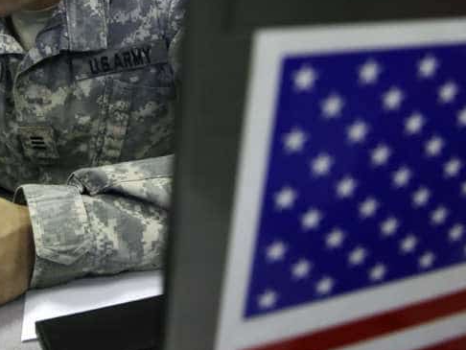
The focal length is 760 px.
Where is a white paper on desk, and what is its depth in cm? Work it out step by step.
Location: (86, 296)
Edge pixels: (24, 313), (162, 276)
Apparent size = sqrt((162 - 24)^2 + (313 - 276)^2) = 143 px
Actual size ≈ 14.0 cm
Distance from the camera = focal length * actual size / apparent size = 760 * 14.0 / 143 = 74.4 cm
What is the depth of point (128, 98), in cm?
107.1
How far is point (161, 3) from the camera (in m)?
1.073
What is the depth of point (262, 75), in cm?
41.6
